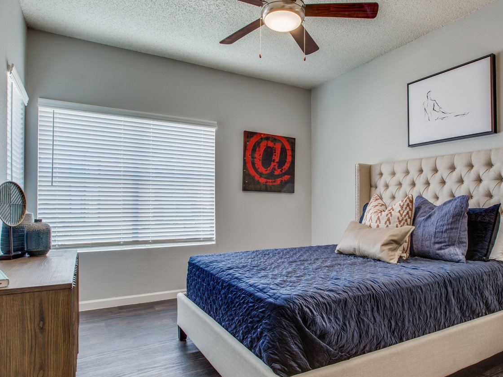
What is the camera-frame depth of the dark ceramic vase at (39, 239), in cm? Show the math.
Opposite edges: (38, 219), (38, 256)
Physical span across the view ≈ 22.7 cm
Apparent span = 256 - 219 = 37 px
Focal length ≈ 340 px
Depth = focal length · physical span / apparent span = 340 · 22.7 / 37 = 208.6 cm
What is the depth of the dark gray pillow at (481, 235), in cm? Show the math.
Opposite edges: (483, 208), (482, 261)
Physical span across the view ≈ 36.8 cm
Apparent span = √((483 - 482)² + (261 - 208)²) = 53 px
Depth = focal length · physical span / apparent span = 340 · 36.8 / 53 = 236.1 cm
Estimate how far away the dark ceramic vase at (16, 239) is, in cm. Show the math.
Opposite edges: (5, 224), (5, 253)
Physical span across the view ≈ 17.7 cm
Apparent span = 253 - 224 = 29 px
Depth = focal length · physical span / apparent span = 340 · 17.7 / 29 = 207.5 cm
